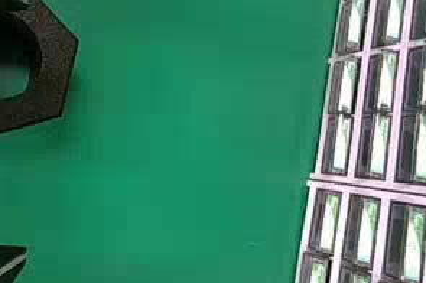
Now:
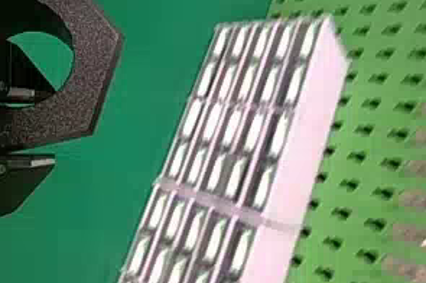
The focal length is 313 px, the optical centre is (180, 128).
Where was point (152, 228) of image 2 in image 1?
[326, 251]
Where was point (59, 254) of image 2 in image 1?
out of view
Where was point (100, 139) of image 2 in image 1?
[232, 128]
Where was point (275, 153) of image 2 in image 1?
out of view
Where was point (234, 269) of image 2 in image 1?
out of view
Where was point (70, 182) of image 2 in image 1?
[203, 196]
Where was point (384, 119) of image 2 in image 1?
out of view
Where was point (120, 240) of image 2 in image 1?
[279, 272]
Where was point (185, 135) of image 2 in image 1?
[342, 107]
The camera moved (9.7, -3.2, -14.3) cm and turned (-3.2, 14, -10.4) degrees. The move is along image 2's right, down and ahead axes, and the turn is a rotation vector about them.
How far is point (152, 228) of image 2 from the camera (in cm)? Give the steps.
Match in image 1: (326, 251)
Lens distortion: small
Without the rotation = (326, 251) rotated by (3.2, -14, 10.4) degrees = (219, 239)
Parallax in x = 219 - 152 = 67 px
Pixels from centre = 219 - 180 = 39 px
Depth = (focal length * move right - pixels from centre * move ahead) / parallax = (313 * 9.7 - 39 * (-14.3)) / 67 = (3036.1 - (-557.7)) / 67 = 3593.8 / 67 = 53.6 cm
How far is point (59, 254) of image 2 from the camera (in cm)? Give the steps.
Match in image 1: out of view, so can't triangulate
Depth: about 45.5 cm
